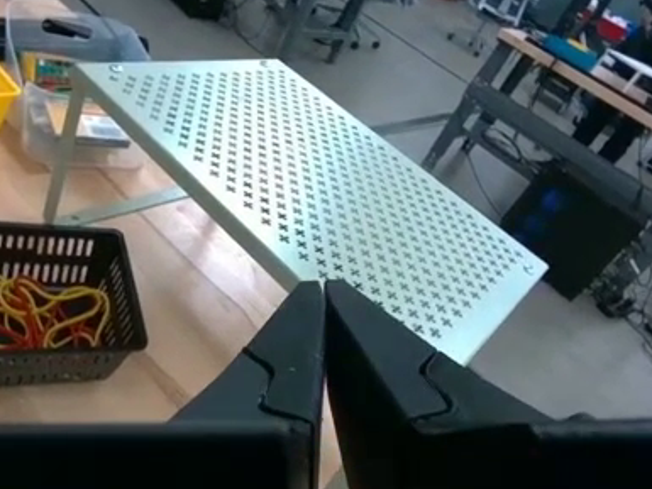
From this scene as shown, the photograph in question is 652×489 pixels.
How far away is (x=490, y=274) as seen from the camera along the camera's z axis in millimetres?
404

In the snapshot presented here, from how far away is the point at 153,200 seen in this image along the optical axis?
0.537 meters

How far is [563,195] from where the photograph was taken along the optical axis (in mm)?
2641

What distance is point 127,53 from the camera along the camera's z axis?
2.111 ft

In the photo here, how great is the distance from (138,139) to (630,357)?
2.789 metres

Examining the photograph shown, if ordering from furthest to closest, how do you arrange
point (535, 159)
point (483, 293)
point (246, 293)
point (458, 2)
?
point (458, 2) → point (535, 159) → point (246, 293) → point (483, 293)

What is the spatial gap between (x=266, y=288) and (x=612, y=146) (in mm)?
3539

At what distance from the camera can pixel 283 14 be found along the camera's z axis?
138.23 inches

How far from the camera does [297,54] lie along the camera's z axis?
11.837ft

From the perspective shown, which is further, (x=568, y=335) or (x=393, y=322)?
(x=568, y=335)

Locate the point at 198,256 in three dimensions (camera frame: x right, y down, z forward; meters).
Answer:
(-0.120, 0.011, 0.510)

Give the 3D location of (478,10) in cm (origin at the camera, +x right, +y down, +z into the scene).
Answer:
(148.9, -229.9, 541.4)

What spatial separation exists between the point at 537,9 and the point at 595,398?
409.7 cm

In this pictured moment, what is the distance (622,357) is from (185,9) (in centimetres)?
304.5

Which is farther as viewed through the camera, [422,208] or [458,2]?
[458,2]

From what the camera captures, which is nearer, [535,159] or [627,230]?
[627,230]

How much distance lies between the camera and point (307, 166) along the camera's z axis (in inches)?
15.98

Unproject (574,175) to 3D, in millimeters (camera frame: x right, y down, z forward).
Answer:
(1149, -325, 2632)

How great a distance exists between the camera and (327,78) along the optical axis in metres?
3.521

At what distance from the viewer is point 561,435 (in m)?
0.037

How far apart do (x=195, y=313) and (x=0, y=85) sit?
0.927 ft

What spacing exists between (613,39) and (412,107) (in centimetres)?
122.5

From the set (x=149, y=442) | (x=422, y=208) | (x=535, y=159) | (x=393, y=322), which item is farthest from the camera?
(x=535, y=159)
